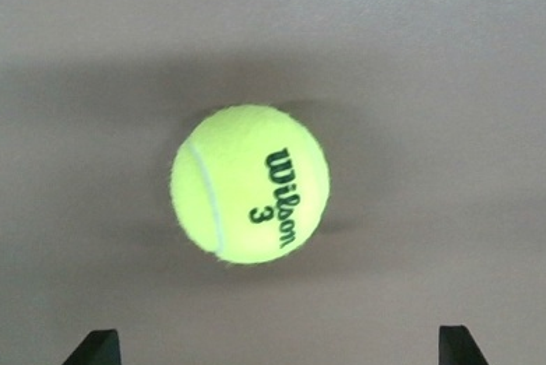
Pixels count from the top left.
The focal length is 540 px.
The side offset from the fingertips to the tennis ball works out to 15 millimeters to the left.
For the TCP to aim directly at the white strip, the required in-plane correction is 32 millimeters to the left and 40 millimeters up.
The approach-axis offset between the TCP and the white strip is 56 millimeters.
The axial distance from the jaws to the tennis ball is 52 millimeters.
